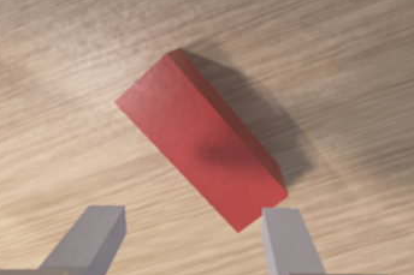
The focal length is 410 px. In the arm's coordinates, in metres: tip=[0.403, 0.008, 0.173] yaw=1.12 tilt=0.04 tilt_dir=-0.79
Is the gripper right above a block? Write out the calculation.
Block: at (203, 139)
Where the gripper would land: (206, 155)
Error right in the picture ≈ -0.002 m
Error up in the picture ≈ 0.008 m
Picture right, in the arm's axes = (cos(yaw), sin(yaw)) = (cos(1.12), sin(1.12)) = (0.436, 0.900)
Picture up, in the arm's axes = (-sin(yaw), cos(yaw)) = (-0.900, 0.436)
Move = error right * picture right + error up * picture up = -0.002 * (0.436, 0.900) + 0.008 * (-0.900, 0.436) = (-0.008, 0.002) m
New position = tip + move = (0.403, 0.008) + (-0.008, 0.002) = (0.395, 0.010) m
Distance to move = sqrt((-0.008)^2 + 0.002^2) = 0.008 m
Lined up (within 0.02 m)? 0.008 < 0.02, so yes
